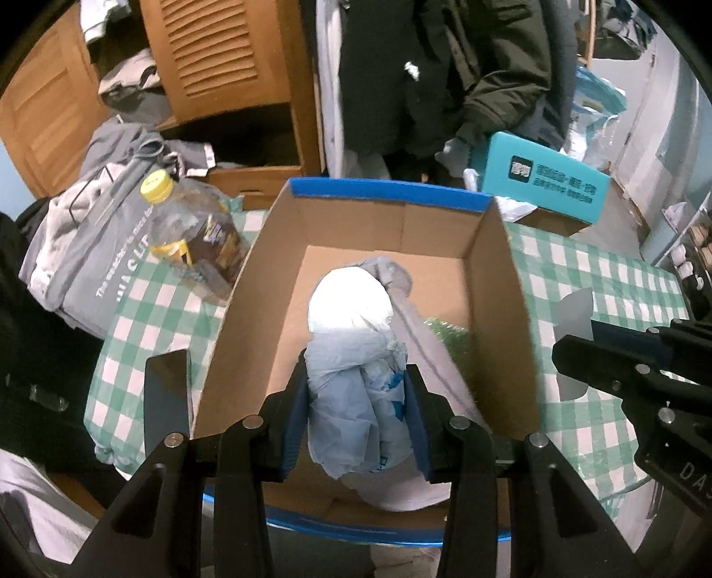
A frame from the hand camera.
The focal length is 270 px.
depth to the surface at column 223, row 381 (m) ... 0.185
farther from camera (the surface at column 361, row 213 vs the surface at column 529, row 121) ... surface at column 529, row 121
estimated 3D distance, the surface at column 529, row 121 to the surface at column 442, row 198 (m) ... 0.401
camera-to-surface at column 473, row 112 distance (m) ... 0.397
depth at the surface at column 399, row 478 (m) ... 0.158
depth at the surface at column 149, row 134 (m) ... 0.333
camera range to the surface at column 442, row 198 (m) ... 0.258
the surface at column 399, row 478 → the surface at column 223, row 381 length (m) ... 0.147
